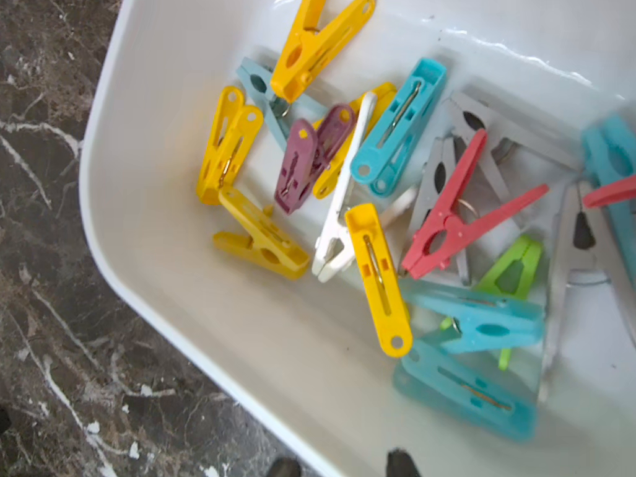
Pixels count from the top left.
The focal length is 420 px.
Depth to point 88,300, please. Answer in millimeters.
Approx. 287 millimeters.
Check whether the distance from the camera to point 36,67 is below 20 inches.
Yes.
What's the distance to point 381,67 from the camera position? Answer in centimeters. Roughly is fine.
Approx. 19 centimeters.
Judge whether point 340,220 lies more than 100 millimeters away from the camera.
Yes.
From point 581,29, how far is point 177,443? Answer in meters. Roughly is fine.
Approx. 0.27 meters.
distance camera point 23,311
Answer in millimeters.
Approx. 322 millimeters.
